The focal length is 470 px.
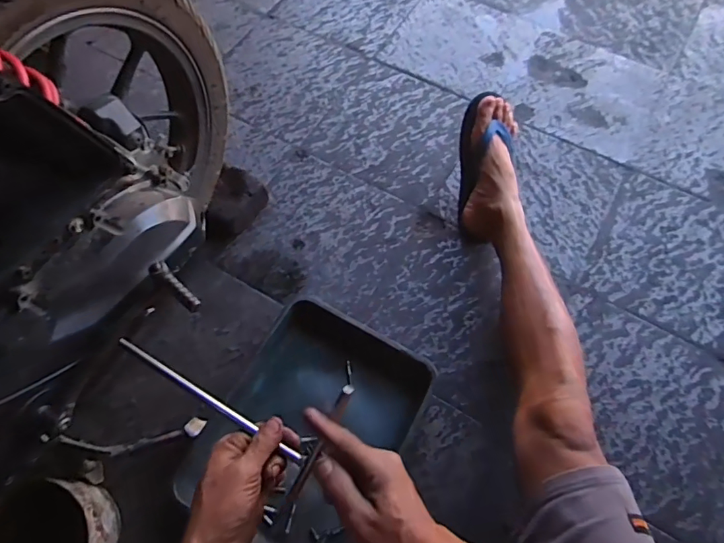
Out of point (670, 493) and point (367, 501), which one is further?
point (670, 493)

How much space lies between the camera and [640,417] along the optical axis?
73.3 centimetres

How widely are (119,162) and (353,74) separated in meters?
0.685

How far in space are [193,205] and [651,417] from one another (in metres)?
0.736

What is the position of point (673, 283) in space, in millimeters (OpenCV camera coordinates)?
(540, 21, 821)

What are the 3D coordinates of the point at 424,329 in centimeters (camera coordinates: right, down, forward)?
(10.6, 9.8, 80.0)

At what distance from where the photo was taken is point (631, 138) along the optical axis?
952 mm

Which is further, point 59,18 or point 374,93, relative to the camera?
point 374,93

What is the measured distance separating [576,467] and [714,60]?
991 millimetres

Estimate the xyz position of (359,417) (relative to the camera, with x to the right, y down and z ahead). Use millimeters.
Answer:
(-4, 235, 762)

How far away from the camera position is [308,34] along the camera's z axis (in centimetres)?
109.5

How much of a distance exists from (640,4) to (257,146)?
946mm

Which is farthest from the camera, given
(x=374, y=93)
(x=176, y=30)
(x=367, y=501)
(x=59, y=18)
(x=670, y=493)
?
(x=374, y=93)

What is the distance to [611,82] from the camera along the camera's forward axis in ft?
3.323

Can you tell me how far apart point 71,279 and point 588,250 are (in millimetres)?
796

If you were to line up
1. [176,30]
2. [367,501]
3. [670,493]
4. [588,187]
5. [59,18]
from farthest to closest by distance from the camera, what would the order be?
1. [588,187]
2. [670,493]
3. [176,30]
4. [59,18]
5. [367,501]

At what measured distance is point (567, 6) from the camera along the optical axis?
111.1 cm

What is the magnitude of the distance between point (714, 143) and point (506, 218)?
52.2 centimetres

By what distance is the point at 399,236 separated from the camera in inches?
34.58

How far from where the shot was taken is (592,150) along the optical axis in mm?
948

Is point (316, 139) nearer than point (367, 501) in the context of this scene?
No

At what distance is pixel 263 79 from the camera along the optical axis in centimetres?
103.8

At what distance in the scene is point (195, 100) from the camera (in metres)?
0.721
